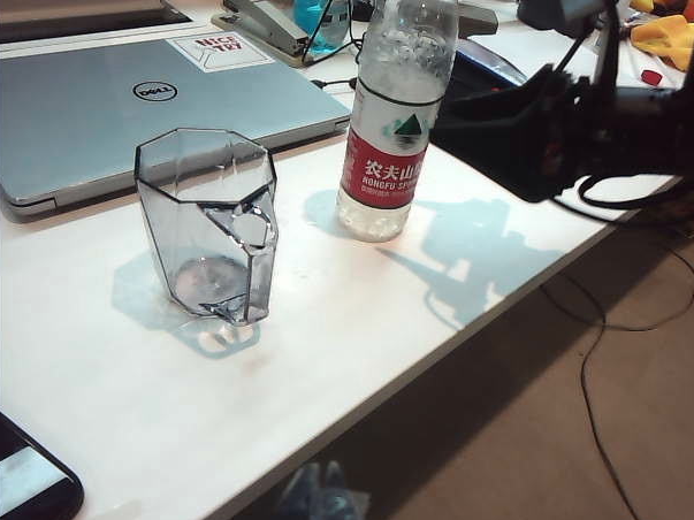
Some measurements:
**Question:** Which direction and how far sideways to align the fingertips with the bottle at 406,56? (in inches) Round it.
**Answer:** right by 1 inch

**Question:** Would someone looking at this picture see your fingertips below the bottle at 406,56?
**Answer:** yes

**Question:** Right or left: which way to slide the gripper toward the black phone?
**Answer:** left

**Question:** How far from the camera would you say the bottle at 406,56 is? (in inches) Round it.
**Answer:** 13 inches

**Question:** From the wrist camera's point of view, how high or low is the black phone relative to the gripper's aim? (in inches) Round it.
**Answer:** down by 5 inches

